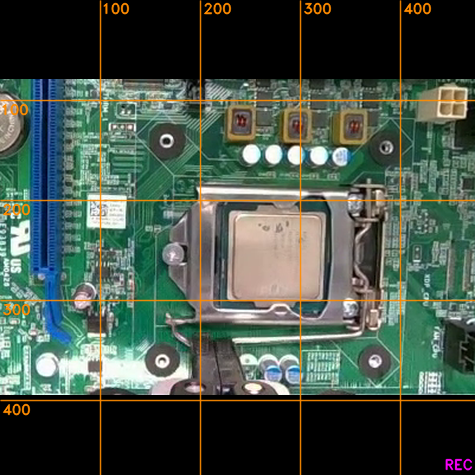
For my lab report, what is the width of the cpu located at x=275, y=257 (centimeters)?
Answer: 3.2 centimetres.
